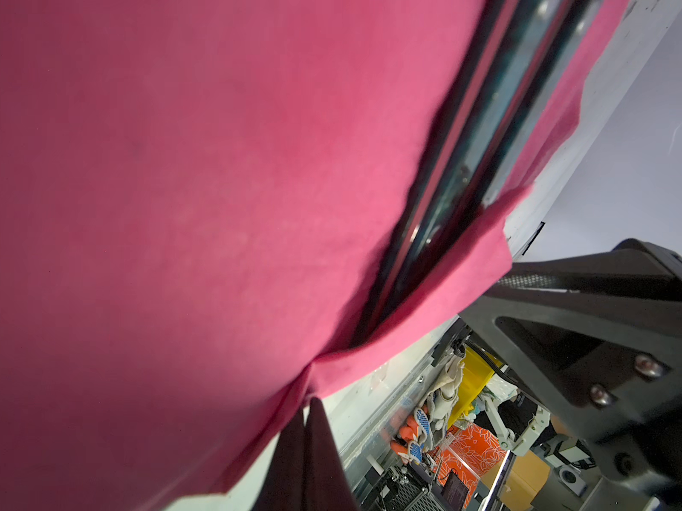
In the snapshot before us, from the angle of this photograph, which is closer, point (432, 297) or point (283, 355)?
point (283, 355)

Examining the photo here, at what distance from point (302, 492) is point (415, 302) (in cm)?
5.4

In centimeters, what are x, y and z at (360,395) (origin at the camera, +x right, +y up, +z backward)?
(1.0, -7.7, -17.3)

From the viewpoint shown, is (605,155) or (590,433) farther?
(605,155)

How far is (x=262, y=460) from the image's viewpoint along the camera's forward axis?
0.10 meters

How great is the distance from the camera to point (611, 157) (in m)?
0.53

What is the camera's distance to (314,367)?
0.08 metres

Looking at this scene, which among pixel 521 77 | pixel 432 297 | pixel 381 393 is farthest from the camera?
pixel 381 393

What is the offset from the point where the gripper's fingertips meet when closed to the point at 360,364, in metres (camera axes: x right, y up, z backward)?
(0.018, 0.016, -0.004)

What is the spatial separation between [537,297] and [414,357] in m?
0.15

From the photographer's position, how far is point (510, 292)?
0.440 ft

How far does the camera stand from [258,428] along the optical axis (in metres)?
0.08

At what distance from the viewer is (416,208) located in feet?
0.23

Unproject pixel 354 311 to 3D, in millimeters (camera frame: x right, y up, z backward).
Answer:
(3, -15, -85)

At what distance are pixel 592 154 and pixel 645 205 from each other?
0.355 feet

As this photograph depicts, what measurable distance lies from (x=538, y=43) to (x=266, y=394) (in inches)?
3.39

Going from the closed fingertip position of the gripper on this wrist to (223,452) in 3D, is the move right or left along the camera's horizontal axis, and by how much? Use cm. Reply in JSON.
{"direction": "left", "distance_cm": 1.7}

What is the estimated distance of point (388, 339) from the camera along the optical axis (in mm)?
96

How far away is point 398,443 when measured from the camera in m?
0.70

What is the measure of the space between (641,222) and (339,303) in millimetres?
684

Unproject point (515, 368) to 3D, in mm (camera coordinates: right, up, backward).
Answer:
(80, -49, -147)

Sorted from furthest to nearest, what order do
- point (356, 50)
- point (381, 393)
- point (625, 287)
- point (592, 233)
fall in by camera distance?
point (592, 233)
point (381, 393)
point (625, 287)
point (356, 50)

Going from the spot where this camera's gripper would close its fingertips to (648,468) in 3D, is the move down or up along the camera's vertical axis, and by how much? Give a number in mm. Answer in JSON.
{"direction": "down", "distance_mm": 26}

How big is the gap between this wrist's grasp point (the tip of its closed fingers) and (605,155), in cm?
66.3

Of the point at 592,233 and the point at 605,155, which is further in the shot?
the point at 592,233

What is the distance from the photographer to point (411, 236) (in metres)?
0.08

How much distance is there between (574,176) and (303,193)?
688mm
